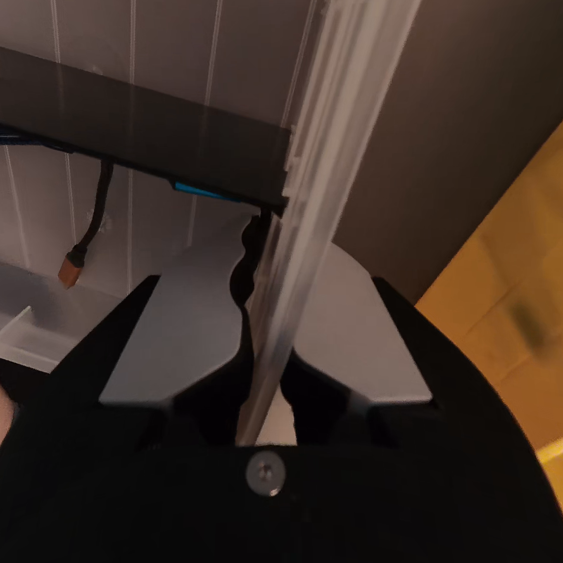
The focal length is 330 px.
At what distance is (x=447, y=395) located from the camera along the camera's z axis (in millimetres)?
70

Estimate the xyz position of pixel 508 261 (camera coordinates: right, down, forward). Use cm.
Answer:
(8.2, -0.9, 12.4)

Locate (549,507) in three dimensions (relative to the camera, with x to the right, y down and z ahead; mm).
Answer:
(40, 33, 56)

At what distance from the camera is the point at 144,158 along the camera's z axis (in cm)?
8.2

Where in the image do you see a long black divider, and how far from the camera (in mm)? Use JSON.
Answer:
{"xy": [81, 111], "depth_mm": 99}

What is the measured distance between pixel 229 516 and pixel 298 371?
2.9 centimetres

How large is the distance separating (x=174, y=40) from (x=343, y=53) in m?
0.124

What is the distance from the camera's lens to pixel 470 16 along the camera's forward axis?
0.360 ft

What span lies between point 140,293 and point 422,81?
130mm

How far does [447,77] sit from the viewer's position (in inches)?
4.81

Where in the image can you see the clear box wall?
(321, 188)

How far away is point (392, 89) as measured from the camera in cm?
12.8

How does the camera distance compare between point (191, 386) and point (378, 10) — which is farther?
point (191, 386)

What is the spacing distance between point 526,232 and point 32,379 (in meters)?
0.367

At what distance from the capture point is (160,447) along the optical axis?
61mm

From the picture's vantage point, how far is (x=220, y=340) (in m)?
0.078

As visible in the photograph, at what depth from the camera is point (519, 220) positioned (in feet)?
0.415
